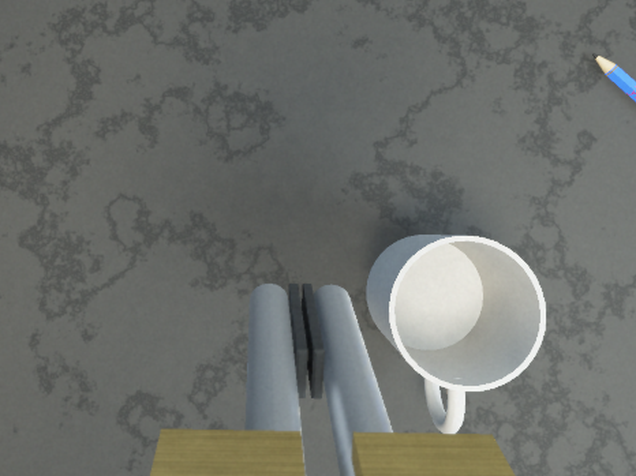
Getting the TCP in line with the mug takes 14 cm to the right and 15 cm down.
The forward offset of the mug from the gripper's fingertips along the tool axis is 27 cm.
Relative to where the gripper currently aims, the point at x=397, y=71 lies 10 cm to the right and 2 cm up.
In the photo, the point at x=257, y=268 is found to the left of the gripper.
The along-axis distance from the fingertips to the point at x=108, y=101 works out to 35 cm.
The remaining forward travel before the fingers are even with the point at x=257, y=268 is 30 cm.
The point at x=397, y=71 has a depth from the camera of 45 cm.
